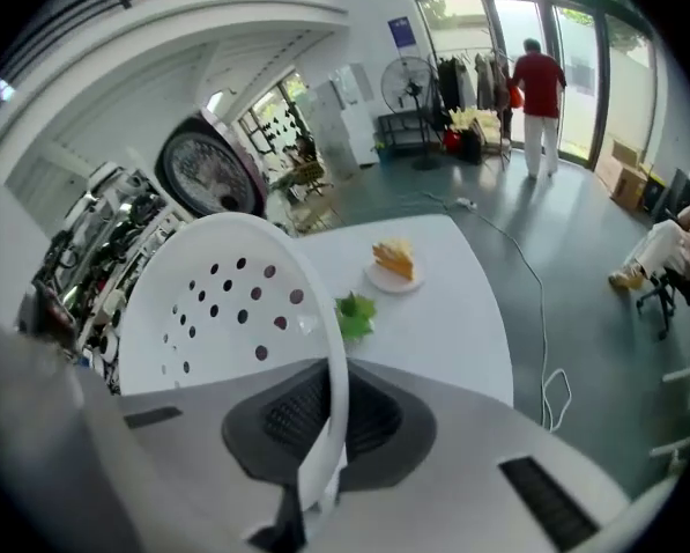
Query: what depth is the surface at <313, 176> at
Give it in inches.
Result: 124.5 in.
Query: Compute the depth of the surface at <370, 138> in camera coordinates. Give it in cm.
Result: 246.4 cm.
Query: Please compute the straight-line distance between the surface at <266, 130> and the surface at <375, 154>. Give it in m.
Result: 3.884 m.
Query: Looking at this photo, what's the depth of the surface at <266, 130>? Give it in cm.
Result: 401.3 cm.
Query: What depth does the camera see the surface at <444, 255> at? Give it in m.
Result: 0.383 m.
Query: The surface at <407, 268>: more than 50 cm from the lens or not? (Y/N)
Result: N.
